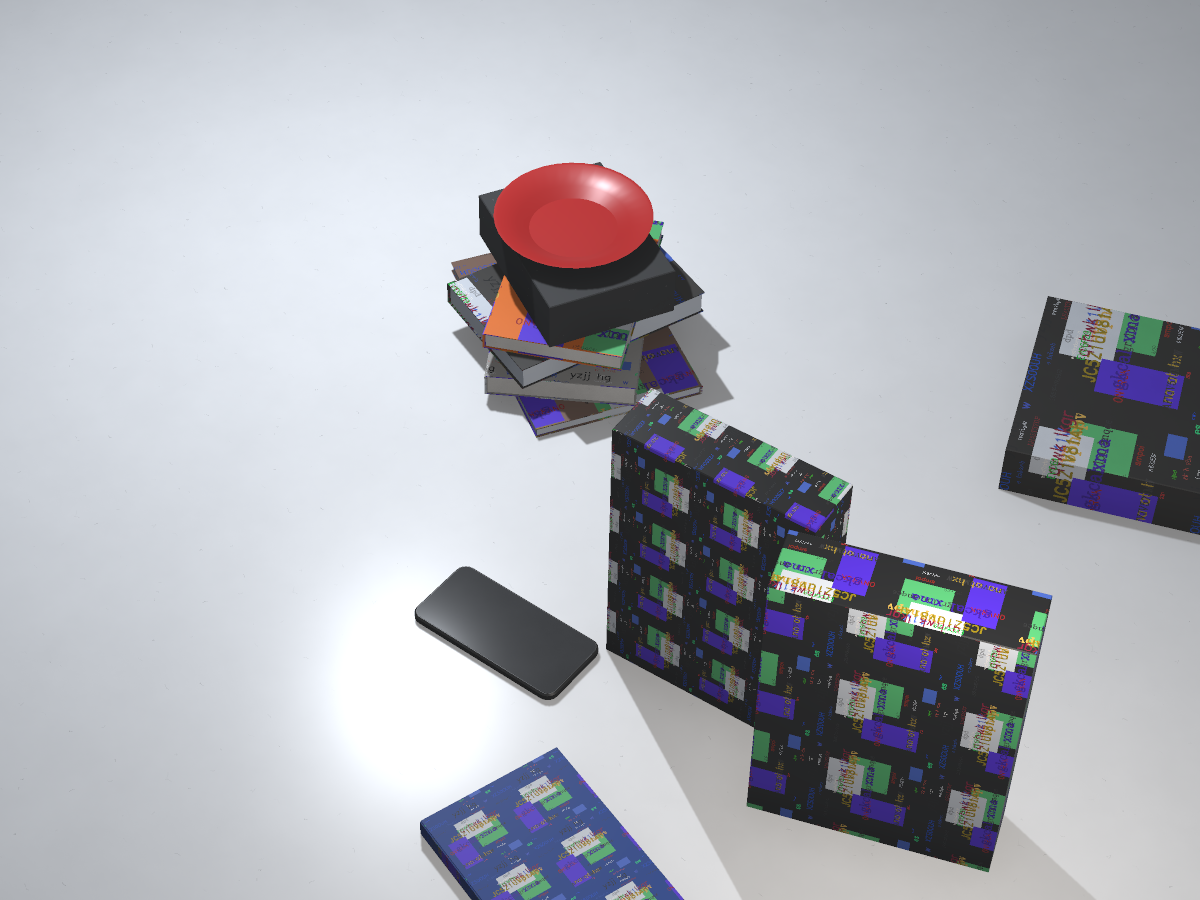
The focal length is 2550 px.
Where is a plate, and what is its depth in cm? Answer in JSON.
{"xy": [573, 215], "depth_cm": 230.5}
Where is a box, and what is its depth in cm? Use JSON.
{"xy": [704, 545], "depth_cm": 195.4}
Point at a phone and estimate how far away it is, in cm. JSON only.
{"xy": [506, 632], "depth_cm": 212.3}
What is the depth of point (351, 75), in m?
2.646
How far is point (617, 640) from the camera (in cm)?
210.4
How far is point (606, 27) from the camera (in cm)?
270.9
